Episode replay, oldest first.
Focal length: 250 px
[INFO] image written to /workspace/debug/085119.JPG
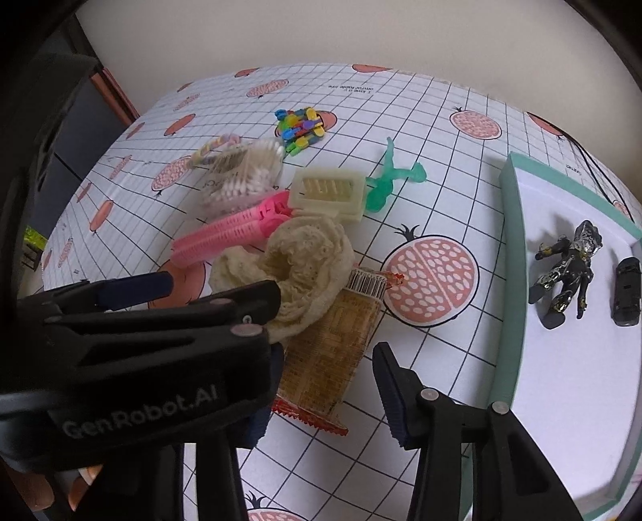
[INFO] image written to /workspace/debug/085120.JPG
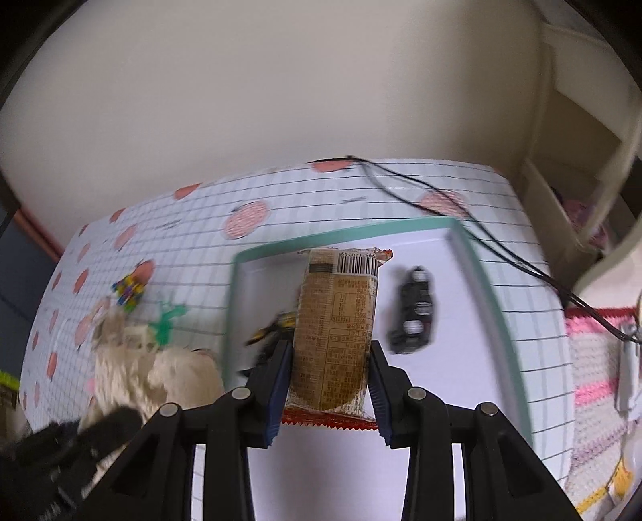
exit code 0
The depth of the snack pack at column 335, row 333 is 11cm.
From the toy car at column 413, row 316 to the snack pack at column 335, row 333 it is 9cm.
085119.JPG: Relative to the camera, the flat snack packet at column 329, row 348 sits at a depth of 12cm.
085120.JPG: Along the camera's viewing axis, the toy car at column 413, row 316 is 17cm out.
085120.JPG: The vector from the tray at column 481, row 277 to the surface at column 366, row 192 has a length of 18cm.
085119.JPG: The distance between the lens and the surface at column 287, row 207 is 16cm.
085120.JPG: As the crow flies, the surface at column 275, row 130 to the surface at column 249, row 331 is 34cm.
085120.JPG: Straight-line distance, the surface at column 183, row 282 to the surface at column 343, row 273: 25cm.
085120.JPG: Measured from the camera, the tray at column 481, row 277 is 19cm away.
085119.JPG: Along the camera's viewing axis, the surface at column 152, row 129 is 37cm out.
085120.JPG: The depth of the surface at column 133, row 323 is 26cm.
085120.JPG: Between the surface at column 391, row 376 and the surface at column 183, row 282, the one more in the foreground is the surface at column 391, row 376.
